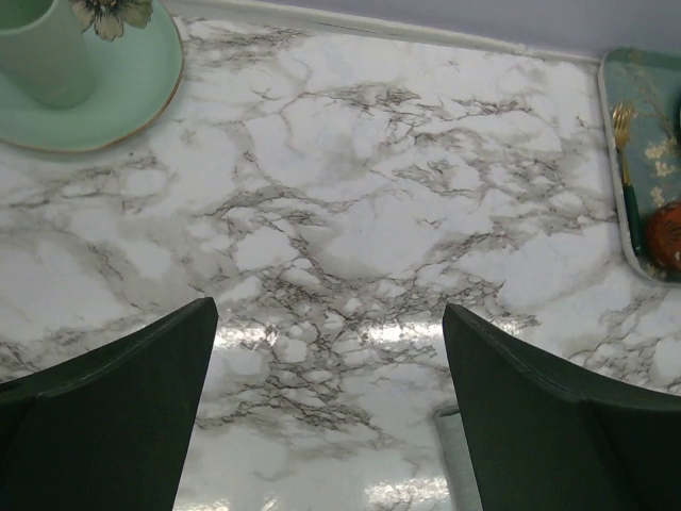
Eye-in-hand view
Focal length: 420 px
does the mint saucer seen at [128, 101] fall within 600 mm of gripper tips
yes
Give the lateral move that would center the gripper on the napkin seen at [455, 460]. I need it in mm. Use a full sentence.
The left-right offset of the napkin seen at [455, 460] with respect to the end effector is 111 mm to the right.
What is the forward (approach-axis) distance from the jaw tips to the napkin seen at [455, 460] in mm? Use a full sentence.
The gripper's remaining advance to be level with the napkin seen at [455, 460] is 23 mm.
